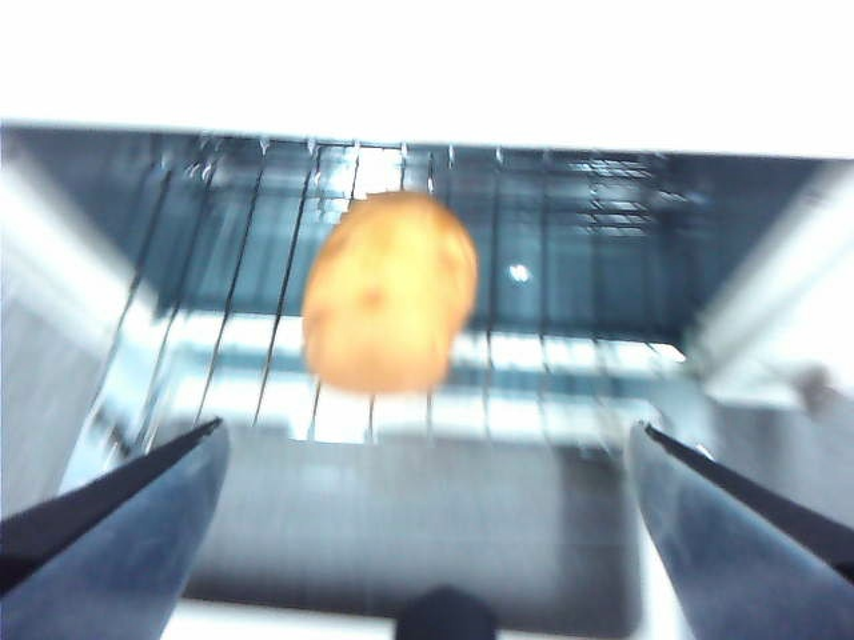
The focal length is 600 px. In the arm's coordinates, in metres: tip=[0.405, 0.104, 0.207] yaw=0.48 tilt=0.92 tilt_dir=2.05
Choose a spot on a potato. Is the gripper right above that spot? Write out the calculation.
Potato: pixel (388, 292)
Where the gripper would land: (436, 586)
Offset right in the image ~ -0.018 m
Offset up in the image ~ 0.075 m
Image right, in the arm's axes = (cos(yaw), sin(yaw)) = (cos(0.48), sin(0.48)) = (0.887, 0.462)
Image up, in the arm's axes = (-sin(yaw), cos(yaw)) = (-0.462, 0.887)
Move = offset right * image right + offset up * image up = -0.018 * (0.887, 0.462) + 0.075 * (-0.462, 0.887) = (-0.051, 0.058) m
Goal = tip + move = (0.405, 0.104) + (-0.051, 0.058) = (0.354, 0.162) m
Length of the move = sqrt((-0.051)**2 + 0.058**2) = 0.077 m
Lined up (within 0.02 m)? 0.077 >= 0.02, so no
